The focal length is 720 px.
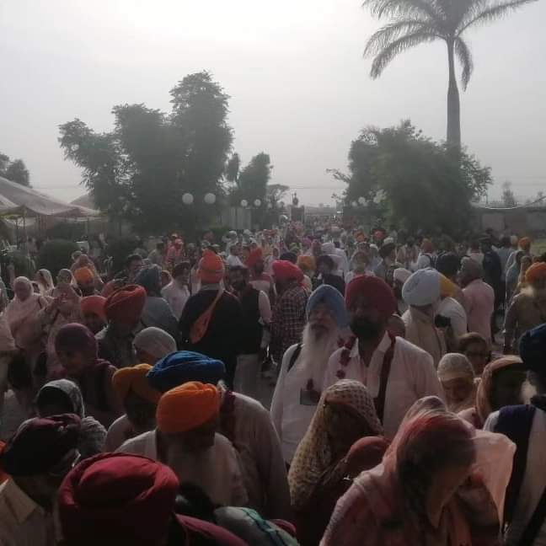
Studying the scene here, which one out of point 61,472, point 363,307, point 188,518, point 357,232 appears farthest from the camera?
point 357,232

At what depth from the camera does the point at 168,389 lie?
3555 mm

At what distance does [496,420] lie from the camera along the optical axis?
10.2ft

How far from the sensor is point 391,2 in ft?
107

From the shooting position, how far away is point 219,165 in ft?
107

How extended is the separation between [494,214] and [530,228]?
375 cm

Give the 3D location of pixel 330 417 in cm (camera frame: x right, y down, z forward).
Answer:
(26, 64, 320)

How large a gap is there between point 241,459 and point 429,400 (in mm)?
1272

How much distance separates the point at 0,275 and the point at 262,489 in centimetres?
1346

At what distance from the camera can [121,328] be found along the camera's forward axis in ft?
18.7

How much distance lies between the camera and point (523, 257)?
10.8 m

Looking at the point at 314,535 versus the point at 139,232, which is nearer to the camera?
the point at 314,535

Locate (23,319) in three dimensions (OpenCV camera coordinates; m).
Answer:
(-2.60, 0.49, 7.51)

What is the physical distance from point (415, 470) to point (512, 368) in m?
1.74

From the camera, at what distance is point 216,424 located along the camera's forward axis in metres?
3.12

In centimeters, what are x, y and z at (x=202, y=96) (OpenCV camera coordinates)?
(-320, -802, 3272)

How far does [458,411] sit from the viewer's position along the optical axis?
14.4 ft

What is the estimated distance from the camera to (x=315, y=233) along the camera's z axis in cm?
3356

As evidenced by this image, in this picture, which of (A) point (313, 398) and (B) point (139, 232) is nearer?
(A) point (313, 398)

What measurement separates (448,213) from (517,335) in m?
21.3

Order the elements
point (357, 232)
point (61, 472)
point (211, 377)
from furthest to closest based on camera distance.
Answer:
point (357, 232), point (211, 377), point (61, 472)

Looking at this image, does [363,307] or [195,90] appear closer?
[363,307]

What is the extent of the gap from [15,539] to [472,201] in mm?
28669
